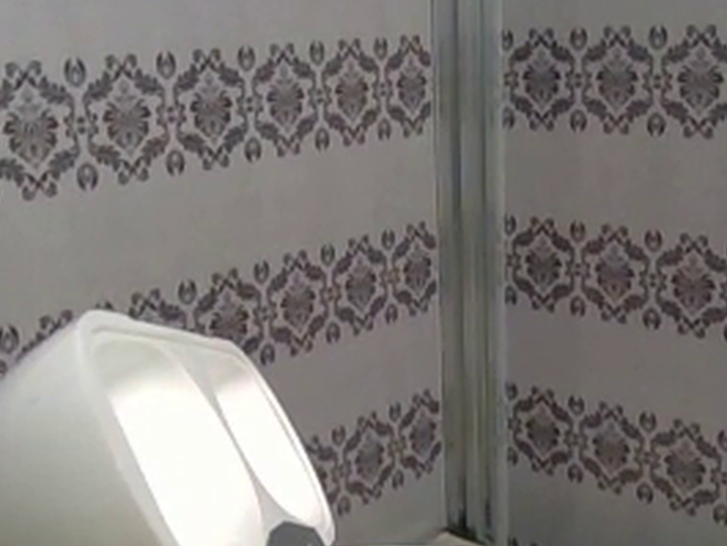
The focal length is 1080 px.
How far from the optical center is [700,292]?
0.714 metres

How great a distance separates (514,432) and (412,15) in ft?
1.077

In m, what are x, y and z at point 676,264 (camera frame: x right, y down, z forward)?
(0.211, -0.005, 0.724)

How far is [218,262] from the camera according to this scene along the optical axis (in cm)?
67.4

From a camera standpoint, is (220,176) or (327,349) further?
(327,349)

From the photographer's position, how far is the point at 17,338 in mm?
581

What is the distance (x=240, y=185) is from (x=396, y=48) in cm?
16.7

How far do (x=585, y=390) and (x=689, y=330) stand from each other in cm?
10.2

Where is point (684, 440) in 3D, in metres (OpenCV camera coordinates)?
(0.225, 0.117, 0.746)

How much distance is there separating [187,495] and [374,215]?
0.683 metres

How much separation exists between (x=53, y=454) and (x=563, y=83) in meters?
0.707

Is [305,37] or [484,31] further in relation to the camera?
[484,31]

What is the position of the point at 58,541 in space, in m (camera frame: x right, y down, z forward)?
(-0.024, 0.021, 0.085)

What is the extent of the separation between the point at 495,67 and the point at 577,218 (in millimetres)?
125

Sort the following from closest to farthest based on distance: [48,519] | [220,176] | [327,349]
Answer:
[48,519]
[220,176]
[327,349]

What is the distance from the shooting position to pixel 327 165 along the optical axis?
732 mm

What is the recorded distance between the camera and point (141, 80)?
0.618m

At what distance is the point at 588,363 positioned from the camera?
78.8 cm

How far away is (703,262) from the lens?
710mm

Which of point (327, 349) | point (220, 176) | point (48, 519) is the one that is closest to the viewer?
point (48, 519)

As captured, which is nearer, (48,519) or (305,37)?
(48,519)

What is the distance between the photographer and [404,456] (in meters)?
0.831

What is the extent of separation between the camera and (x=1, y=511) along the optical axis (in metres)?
0.087
